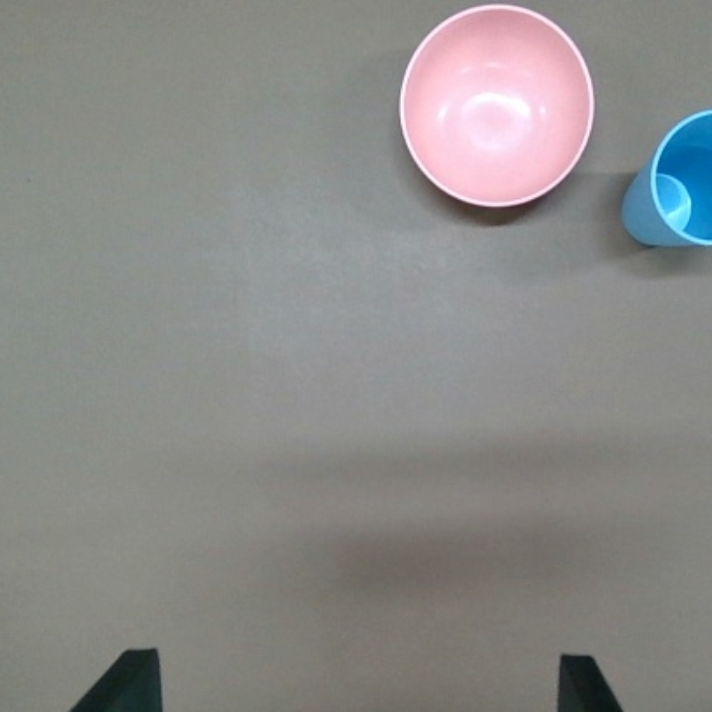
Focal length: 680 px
Before I do anything, I need to know how wide the pink bowl is.
Options: 3.5 inches | 5.2 inches | 7.9 inches
5.2 inches
Work out how far the pink bowl located at (497, 86) is from the blue cup located at (711, 182).
Options: 6.8 inches | 2.0 inches | 3.7 inches
6.8 inches
